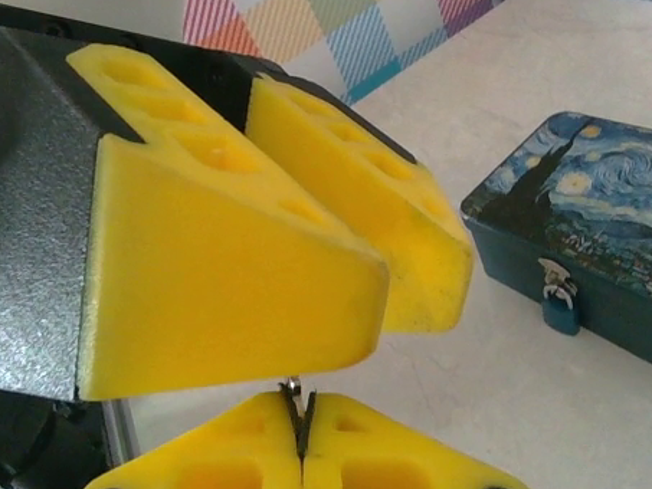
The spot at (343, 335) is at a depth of 7 centimeters.
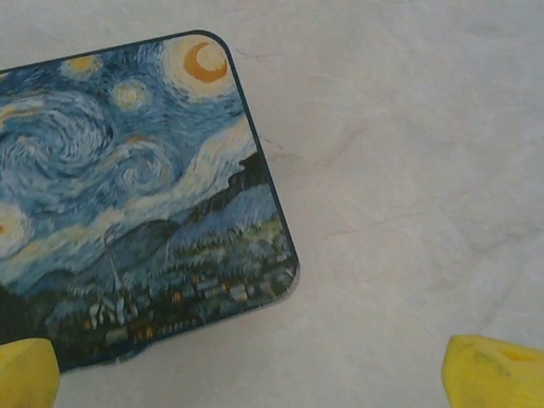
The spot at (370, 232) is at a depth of 27 centimeters.
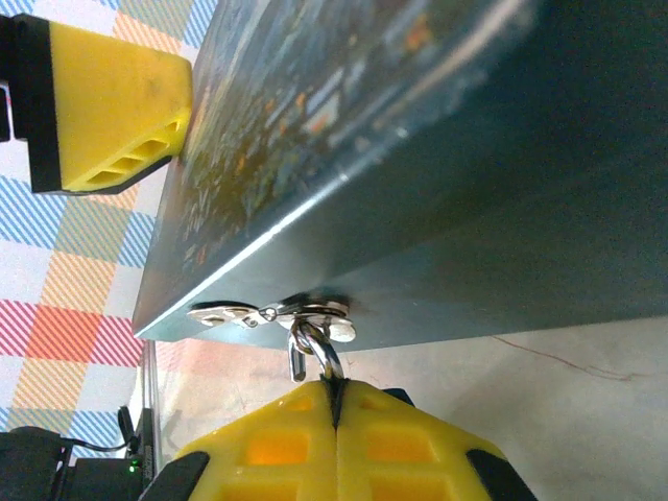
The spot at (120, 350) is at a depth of 67 centimeters.
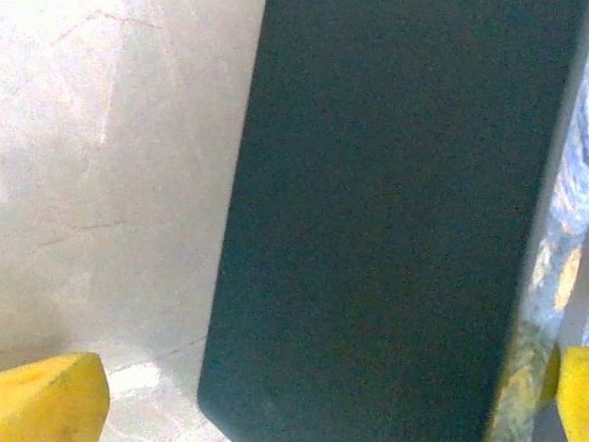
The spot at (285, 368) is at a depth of 10 centimeters.
